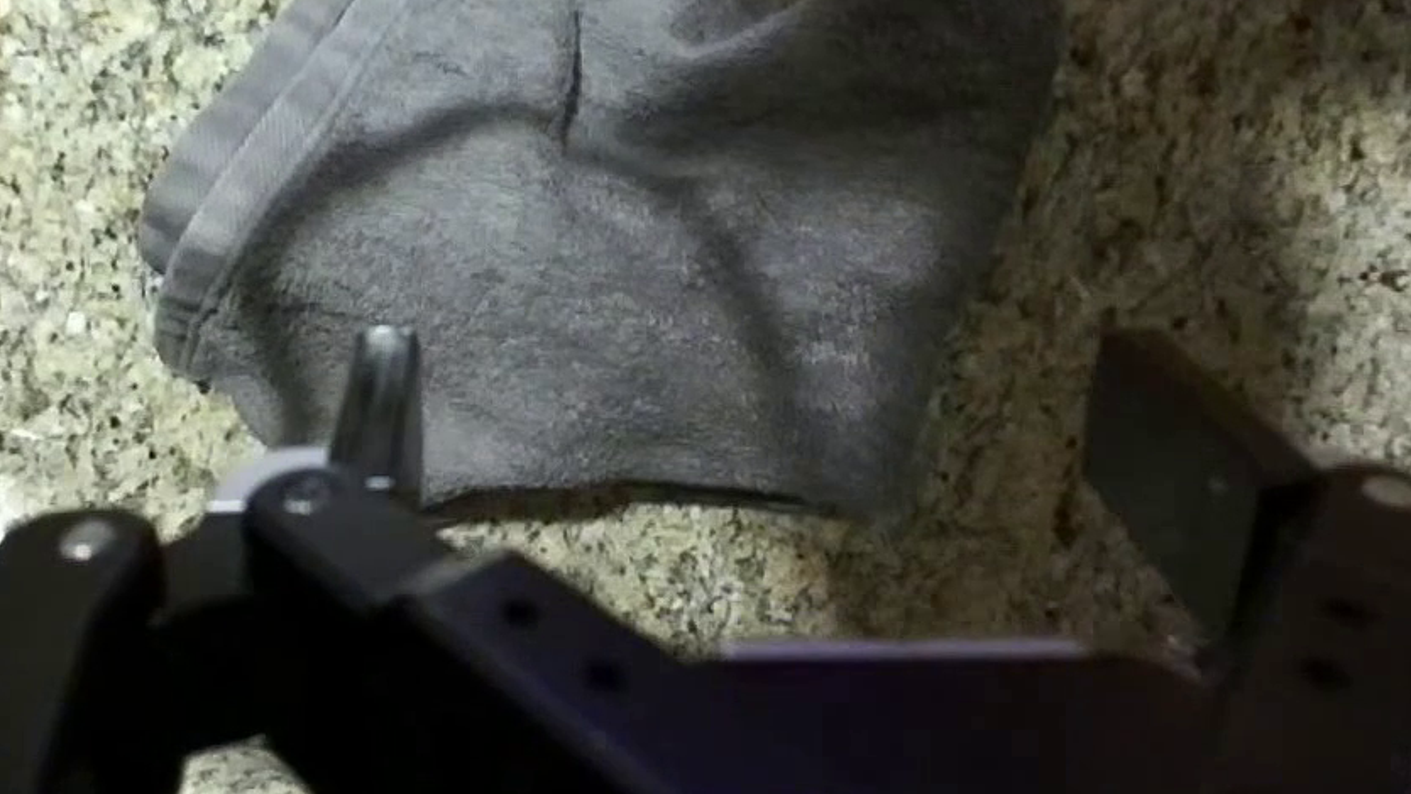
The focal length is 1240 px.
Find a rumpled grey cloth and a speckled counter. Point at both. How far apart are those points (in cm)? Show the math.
Rumpled grey cloth: pixel (557, 241), depth ≈ 51.8 cm
Speckled counter: pixel (1371, 205), depth ≈ 53.3 cm
Offset across the image ≈ 35.0 cm
Depth offset = 53.3 - 51.8 = 1.5 cm
Distance = √(offset across the image² + depth offset²) = √(35.0² + 1.5²) = 35.0 cm
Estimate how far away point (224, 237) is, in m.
0.509
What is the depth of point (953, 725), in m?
0.089
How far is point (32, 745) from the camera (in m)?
0.084
